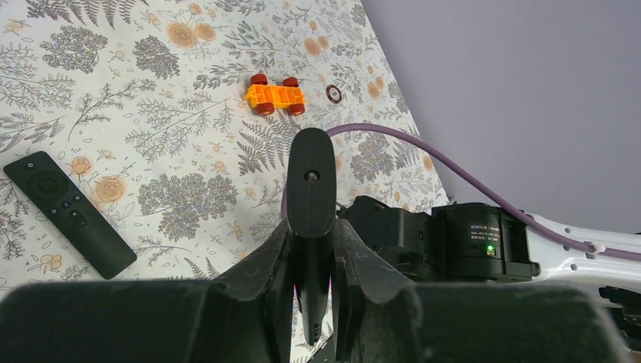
Along the camera's viewing axis, the spot at (99,176) is 37 centimetres out.
In this image, the depth of the spot at (456,281) is roughly 31 centimetres.
Relative to the camera, the spot at (344,51) sits at a depth of 72 centimetres.
For the spot at (299,39) versus the spot at (57,250), closer to the camera is the spot at (57,250).
The z-distance from the camera to the spot at (125,97) is 41 centimetres.
The estimated depth of the spot at (477,60) from the camera is 72 centimetres.
